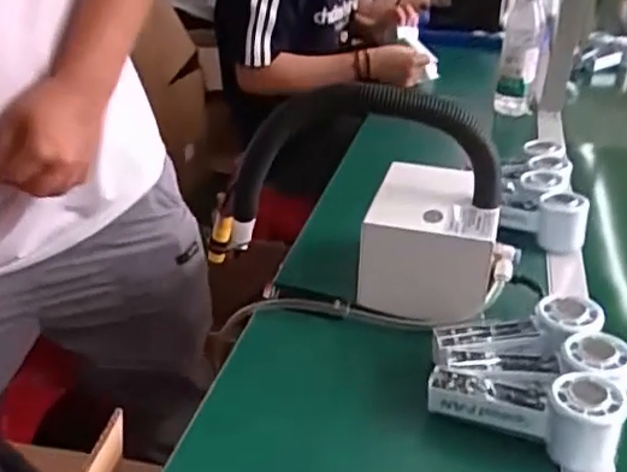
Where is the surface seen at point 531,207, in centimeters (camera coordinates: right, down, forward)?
(26.5, -3.4, 84.4)

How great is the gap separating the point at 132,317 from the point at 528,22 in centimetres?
79.1

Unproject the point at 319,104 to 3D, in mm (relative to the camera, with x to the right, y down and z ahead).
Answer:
(6, -124, 662)

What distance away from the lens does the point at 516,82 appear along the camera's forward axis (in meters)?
1.208

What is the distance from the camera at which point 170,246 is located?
977 millimetres

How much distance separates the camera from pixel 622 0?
8.497ft

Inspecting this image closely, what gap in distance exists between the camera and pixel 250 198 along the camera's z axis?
744 millimetres

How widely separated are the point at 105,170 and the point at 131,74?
0.145 metres

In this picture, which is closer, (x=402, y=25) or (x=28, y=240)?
(x=28, y=240)

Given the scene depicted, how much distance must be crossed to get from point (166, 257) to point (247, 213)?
0.871 feet

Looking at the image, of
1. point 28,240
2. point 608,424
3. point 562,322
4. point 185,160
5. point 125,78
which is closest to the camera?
point 608,424

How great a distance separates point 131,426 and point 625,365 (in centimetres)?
76.1

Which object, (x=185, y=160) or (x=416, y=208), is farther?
(x=185, y=160)

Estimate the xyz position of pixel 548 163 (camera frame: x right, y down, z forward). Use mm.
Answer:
(313, -97, 927)

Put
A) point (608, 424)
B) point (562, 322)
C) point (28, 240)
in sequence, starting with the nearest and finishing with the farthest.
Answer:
point (608, 424) < point (562, 322) < point (28, 240)

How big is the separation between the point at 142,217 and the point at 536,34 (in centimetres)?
73.1

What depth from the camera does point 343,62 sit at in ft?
4.416

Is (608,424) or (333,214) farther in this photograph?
(333,214)

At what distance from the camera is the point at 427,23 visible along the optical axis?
182.6 cm

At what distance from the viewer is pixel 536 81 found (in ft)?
4.064

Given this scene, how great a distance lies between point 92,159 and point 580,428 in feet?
1.750

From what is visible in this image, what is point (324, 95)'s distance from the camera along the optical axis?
0.652 meters

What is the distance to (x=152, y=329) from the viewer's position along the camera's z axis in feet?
3.315
